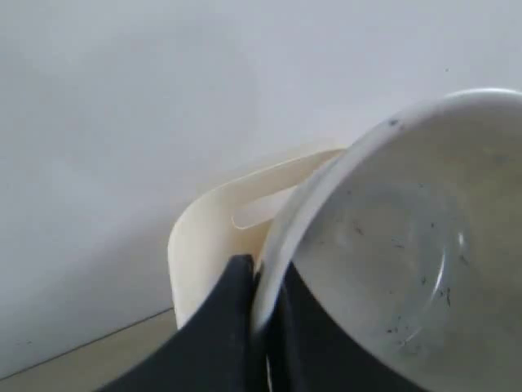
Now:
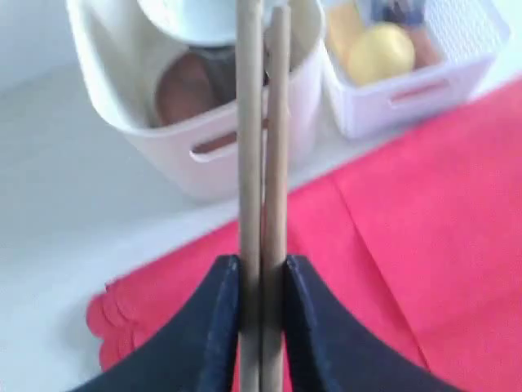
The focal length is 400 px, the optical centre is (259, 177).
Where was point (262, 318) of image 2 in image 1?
moved
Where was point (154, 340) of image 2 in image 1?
on the gripper
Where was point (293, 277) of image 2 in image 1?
on the gripper
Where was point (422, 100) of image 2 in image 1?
out of view
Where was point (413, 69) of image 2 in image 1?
out of view
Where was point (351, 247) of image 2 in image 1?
out of view
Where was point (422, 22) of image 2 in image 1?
out of view
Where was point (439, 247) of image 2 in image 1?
out of view
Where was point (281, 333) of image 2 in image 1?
on the gripper
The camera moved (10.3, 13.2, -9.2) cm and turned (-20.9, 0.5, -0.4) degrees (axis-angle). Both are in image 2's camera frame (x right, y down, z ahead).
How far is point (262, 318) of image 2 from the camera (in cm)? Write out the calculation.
In image 1: it moved, so can't triangulate
Estimated depth ≈ 11.2 cm
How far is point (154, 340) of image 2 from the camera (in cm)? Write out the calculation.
In image 1: it moves with the camera, so can't triangulate
Estimated depth ≈ 7.3 cm
